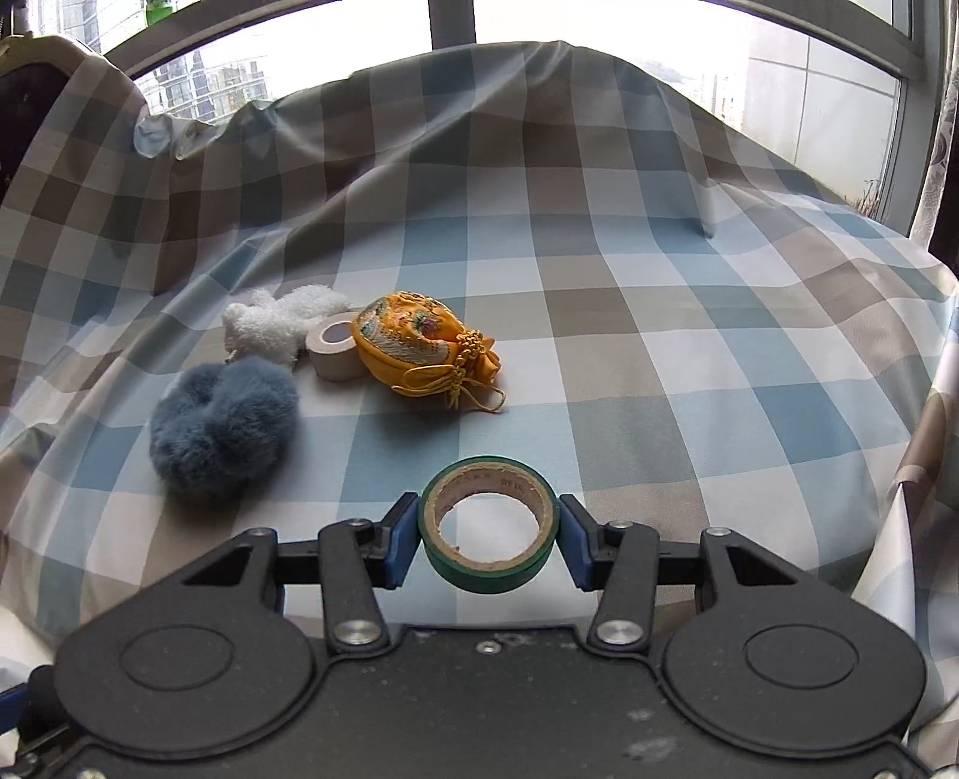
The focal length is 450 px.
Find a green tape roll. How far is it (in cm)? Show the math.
Position in the image: (478, 474)
Edges: (419, 525), (558, 525)
Span in the image = 558 − 419 = 139 px
Actual span ≈ 4.2 cm
Distance = focal length × actual span / span in the image = 450 × 4.2 / 139 = 13.6 cm
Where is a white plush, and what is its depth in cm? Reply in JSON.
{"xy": [271, 328], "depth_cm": 27.2}
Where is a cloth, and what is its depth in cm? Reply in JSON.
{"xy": [717, 347], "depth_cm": 28.3}
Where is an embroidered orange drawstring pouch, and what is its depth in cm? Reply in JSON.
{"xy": [414, 344], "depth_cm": 23.5}
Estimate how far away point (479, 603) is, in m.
0.181
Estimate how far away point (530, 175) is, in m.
0.429
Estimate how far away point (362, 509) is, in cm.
21.5
